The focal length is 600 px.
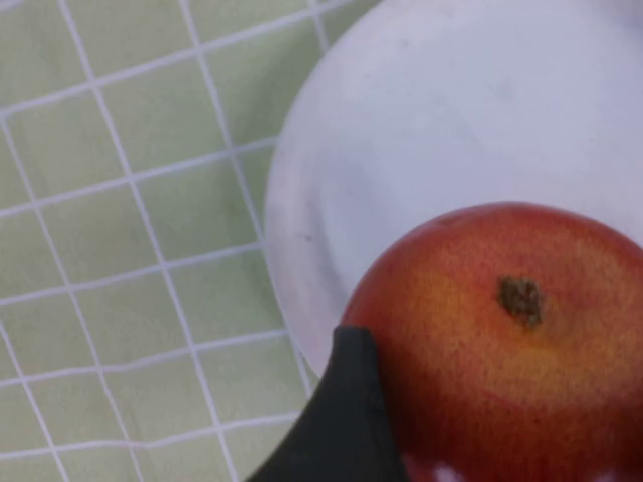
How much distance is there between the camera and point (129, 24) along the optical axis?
240mm

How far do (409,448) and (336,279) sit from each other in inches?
5.85

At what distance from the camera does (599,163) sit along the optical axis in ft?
0.696

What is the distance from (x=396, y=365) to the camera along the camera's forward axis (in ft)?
0.338

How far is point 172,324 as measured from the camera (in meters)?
0.272

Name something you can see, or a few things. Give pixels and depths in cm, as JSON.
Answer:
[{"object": "white plate", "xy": [423, 131], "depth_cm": 22.3}]

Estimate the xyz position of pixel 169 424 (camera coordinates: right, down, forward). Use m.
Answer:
(-0.070, 0.082, 0.286)

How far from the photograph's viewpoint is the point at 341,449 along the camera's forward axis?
0.234 feet

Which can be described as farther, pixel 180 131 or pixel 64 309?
pixel 64 309

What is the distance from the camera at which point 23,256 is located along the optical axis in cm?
28.0

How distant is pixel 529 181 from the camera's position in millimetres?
219

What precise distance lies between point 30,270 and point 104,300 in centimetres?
3.8

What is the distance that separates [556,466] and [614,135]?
0.152m

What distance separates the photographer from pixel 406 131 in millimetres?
224

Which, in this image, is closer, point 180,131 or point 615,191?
point 615,191

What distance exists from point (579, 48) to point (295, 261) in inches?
4.92

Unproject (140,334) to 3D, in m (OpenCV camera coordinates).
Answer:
(-0.081, 0.039, 0.277)

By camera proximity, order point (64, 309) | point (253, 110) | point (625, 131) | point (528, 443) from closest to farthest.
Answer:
point (528, 443)
point (625, 131)
point (253, 110)
point (64, 309)
